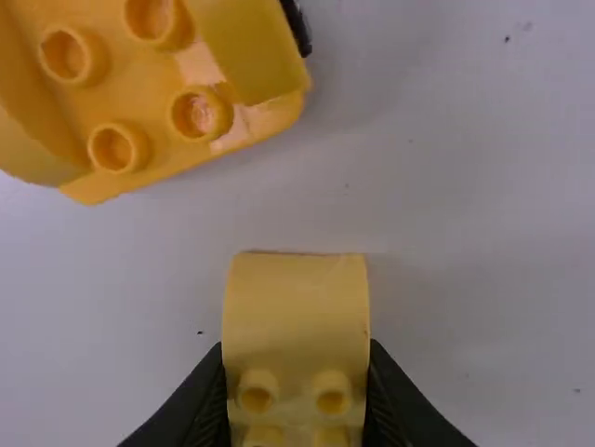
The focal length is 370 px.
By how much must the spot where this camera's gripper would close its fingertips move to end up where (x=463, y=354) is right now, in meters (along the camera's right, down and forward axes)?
(0.043, -0.002, 0.000)

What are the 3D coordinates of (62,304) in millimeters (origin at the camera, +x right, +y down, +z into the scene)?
(-67, 22, 103)

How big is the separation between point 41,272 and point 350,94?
0.095 meters

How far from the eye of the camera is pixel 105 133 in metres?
0.062

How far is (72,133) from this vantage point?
0.063 metres

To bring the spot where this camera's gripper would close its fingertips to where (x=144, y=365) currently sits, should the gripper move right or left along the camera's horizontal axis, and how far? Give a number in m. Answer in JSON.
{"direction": "left", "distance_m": 0.046}

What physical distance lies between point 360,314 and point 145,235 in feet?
0.186

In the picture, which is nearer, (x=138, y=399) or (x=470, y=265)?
(x=470, y=265)

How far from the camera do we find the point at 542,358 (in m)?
0.093

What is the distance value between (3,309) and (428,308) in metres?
0.120

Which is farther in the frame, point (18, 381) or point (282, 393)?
point (18, 381)

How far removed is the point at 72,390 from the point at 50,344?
0.018m

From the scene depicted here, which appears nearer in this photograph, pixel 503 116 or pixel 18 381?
pixel 503 116

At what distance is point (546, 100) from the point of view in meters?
0.073

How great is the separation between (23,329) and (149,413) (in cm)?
4.6

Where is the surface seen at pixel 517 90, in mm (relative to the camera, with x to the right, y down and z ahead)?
(44, -28, 73)

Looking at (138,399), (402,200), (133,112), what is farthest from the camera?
(138,399)

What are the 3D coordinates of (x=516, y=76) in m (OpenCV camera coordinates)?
(0.043, -0.030, 0.072)

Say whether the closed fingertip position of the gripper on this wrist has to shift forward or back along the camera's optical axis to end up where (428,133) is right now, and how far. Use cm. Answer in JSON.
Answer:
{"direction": "back", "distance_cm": 1.7}

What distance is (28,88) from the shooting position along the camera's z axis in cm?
5.7

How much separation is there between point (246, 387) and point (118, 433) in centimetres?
7.2

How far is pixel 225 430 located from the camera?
8.1cm

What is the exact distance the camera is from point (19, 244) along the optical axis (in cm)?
9.8

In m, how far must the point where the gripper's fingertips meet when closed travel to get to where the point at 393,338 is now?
0.025

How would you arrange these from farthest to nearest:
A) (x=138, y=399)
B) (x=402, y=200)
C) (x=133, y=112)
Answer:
(x=138, y=399)
(x=402, y=200)
(x=133, y=112)

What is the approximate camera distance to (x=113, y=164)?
0.064 m

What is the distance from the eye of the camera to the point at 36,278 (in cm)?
10.1
